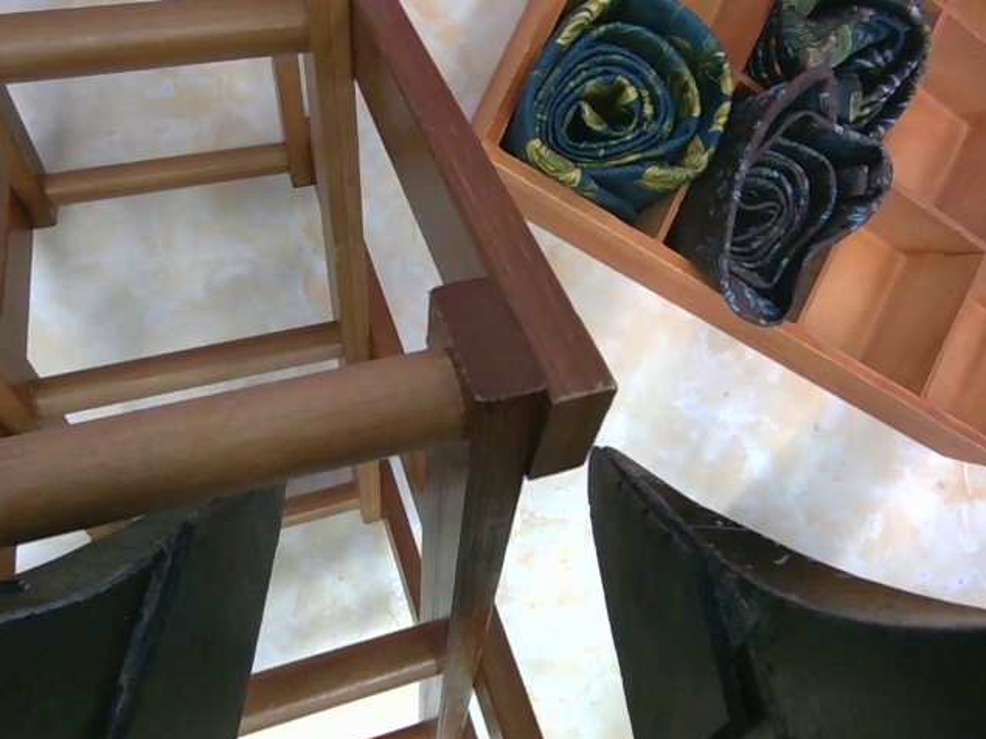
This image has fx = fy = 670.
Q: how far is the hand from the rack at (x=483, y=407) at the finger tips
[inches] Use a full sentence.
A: Measured from the fingertips, the rack at (x=483, y=407) is 2.9 in away.
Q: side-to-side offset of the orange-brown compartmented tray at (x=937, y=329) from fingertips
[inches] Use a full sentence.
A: The side offset from the fingertips to the orange-brown compartmented tray at (x=937, y=329) works out to 10.4 in right.
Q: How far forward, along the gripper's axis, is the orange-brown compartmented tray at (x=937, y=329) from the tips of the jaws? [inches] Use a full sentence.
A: In the gripper's forward direction, the gap from the tips to the orange-brown compartmented tray at (x=937, y=329) measures 6.4 in.
